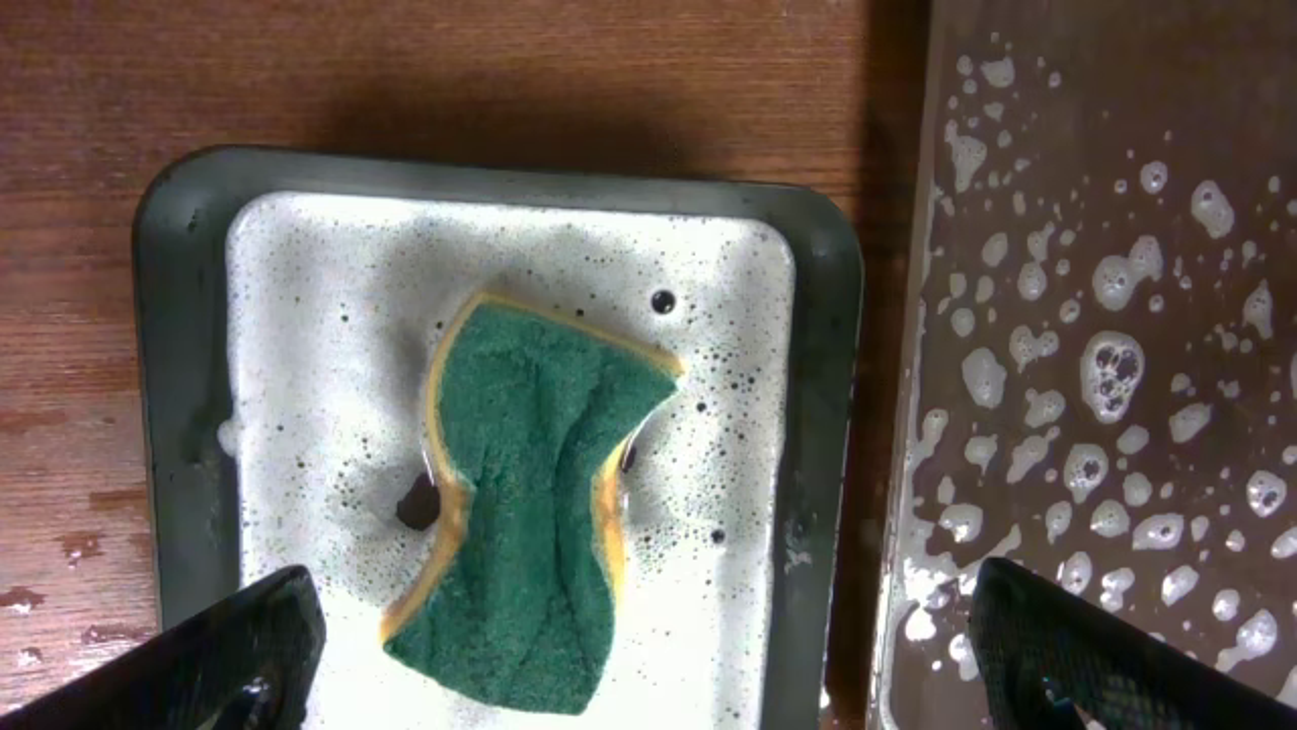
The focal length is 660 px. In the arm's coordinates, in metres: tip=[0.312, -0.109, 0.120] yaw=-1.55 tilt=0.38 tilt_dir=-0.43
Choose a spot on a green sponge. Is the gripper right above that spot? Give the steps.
Green sponge: pixel (548, 388)
Spot straight below the gripper: (591, 444)
Error right in the picture ≈ -0.013 m
Error up in the picture ≈ 0.017 m
Picture right, in the arm's axes = (cos(yaw), sin(yaw)) = (cos(-1.55), sin(-1.55)) = (0.021, -1.000)
Picture up, in the arm's axes = (-sin(yaw), cos(yaw)) = (1.000, 0.021)
Move = error right * picture right + error up * picture up = -0.013 * (0.021, -1.000) + 0.017 * (1.000, 0.021) = (0.017, 0.013) m
Target = tip + move = (0.312, -0.109) + (0.017, 0.013) = (0.329, -0.096) m
Distance to move = sqrt(0.017^2 + 0.013^2) = 0.021 m
Lined up (within 0.02 m)? 0.021 >= 0.02, so no
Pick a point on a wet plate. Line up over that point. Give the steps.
Wet plate: pixel (353, 270)
Spot straight below the gripper: (591, 444)
Error right in the picture ≈ -0.070 m
Error up in the picture ≈ 0.049 m
Picture right, in the arm's axes = (cos(yaw), sin(yaw)) = (cos(-1.55), sin(-1.55)) = (0.021, -1.000)
Picture up, in the arm's axes = (-sin(yaw), cos(yaw)) = (1.000, 0.021)
Move = error right * picture right + error up * picture up = -0.070 * (0.021, -1.000) + 0.049 * (1.000, 0.021) = (0.048, 0.071) m
Target = tip + move = (0.312, -0.109) + (0.048, 0.071) = (0.360, -0.038) m
Distance to move = sqrt(0.048^2 + 0.071^2) = 0.086 m
Lined up to begin with (within 0.02 m)? 0.086 >= 0.02, so no
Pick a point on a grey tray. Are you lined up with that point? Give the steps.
Grey tray: pixel (205, 189)
Spot straight below the gripper: (591, 444)
Error right in the picture ≈ -0.100 m
Error up in the picture ≈ 0.069 m
Picture right, in the arm's axes = (cos(yaw), sin(yaw)) = (cos(-1.55), sin(-1.55)) = (0.021, -1.000)
Picture up, in the arm's axes = (-sin(yaw), cos(yaw)) = (1.000, 0.021)
Move = error right * picture right + error up * picture up = -0.100 * (0.021, -1.000) + 0.069 * (1.000, 0.021) = (0.067, 0.101) m
Target = tip + move = (0.312, -0.109) + (0.067, 0.101) = (0.379, -0.008) m
Distance to move = sqrt(0.067^2 + 0.101^2) = 0.121 m
Lined up (within 0.02 m)? 0.121 >= 0.02, so no
